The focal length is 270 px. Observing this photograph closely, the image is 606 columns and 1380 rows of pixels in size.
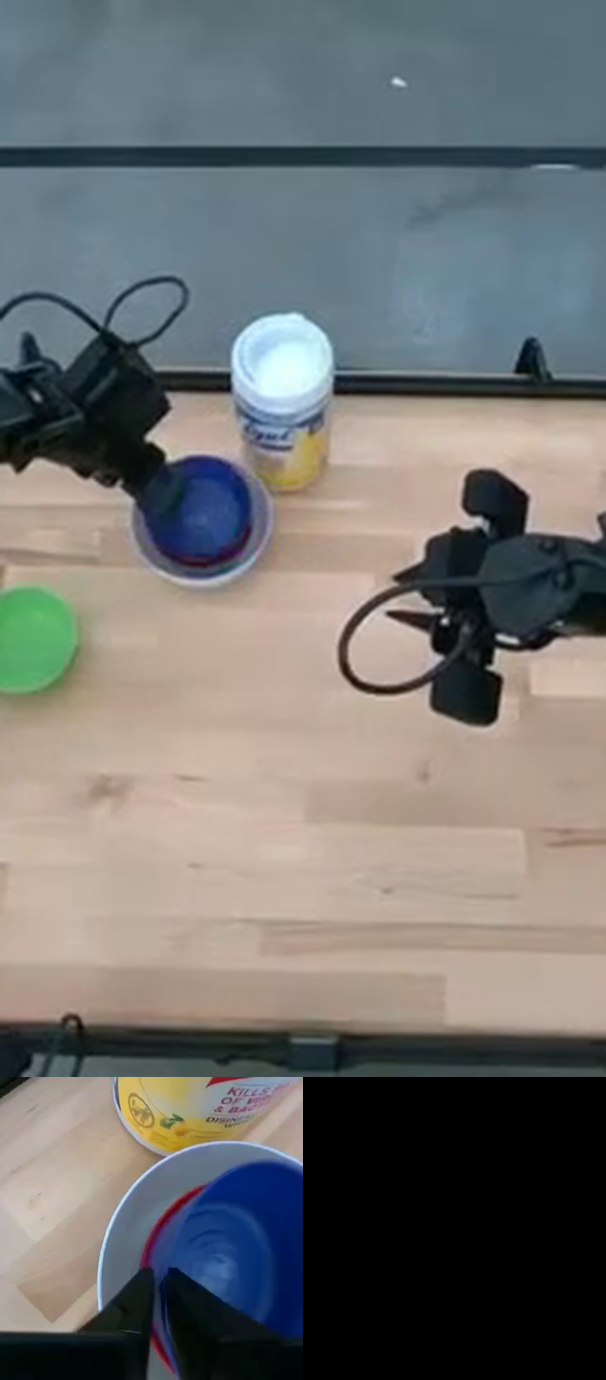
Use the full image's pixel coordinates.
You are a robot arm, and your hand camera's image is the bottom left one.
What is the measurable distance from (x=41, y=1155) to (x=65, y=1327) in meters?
0.118

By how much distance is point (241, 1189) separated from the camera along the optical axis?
151 mm

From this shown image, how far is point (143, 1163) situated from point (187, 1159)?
5.5 centimetres

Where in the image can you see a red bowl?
[150, 1242]

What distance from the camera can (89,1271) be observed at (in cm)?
18.1

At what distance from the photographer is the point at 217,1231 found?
169mm

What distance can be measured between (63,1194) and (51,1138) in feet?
0.139

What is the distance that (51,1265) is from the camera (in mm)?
176

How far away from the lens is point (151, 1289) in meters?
0.083

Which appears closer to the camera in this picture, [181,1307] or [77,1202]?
[181,1307]

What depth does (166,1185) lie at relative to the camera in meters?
0.161

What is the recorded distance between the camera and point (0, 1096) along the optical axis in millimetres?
184

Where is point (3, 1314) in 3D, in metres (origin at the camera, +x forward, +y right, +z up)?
(0.164, -0.093, -0.054)

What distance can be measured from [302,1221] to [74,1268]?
5.63 inches

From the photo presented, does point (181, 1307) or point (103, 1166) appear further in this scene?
point (103, 1166)

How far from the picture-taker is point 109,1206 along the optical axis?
192mm

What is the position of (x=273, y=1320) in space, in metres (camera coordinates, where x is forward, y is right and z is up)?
(0.174, 0.076, -0.058)
